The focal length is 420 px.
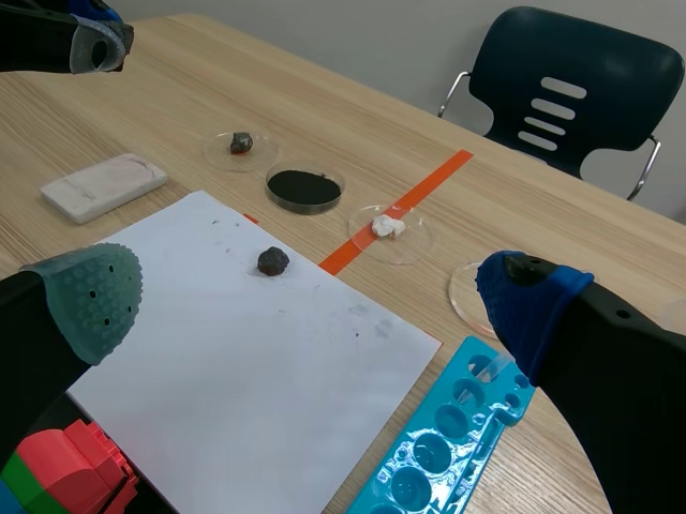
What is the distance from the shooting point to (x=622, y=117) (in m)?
0.993

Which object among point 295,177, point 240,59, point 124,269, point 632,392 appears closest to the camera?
point 632,392

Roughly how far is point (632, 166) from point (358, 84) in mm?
861

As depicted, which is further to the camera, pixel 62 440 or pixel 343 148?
pixel 343 148

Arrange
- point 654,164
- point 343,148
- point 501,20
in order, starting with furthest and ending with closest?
point 654,164 → point 501,20 → point 343,148

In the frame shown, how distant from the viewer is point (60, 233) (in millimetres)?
387

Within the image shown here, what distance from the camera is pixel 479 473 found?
10.68 inches

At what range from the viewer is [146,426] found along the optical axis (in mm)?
277

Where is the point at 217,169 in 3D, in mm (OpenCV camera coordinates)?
(-155, -100, 489)

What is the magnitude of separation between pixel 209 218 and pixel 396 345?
0.227m

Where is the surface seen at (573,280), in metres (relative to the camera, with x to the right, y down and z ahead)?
(0.047, 0.005, 0.087)

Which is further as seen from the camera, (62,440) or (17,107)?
(17,107)

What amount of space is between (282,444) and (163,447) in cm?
7.7

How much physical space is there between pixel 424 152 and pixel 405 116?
0.340 ft

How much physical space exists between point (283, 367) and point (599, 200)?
476 millimetres

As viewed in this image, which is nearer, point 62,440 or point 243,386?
point 62,440

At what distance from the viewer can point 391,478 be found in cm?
26.2

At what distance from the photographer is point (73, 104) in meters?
0.548

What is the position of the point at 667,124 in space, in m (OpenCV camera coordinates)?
(0.804, -0.330, 1.047)

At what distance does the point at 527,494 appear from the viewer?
0.280m

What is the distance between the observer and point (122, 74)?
626 mm

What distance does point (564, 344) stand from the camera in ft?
0.288

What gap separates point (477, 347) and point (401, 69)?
3.819ft
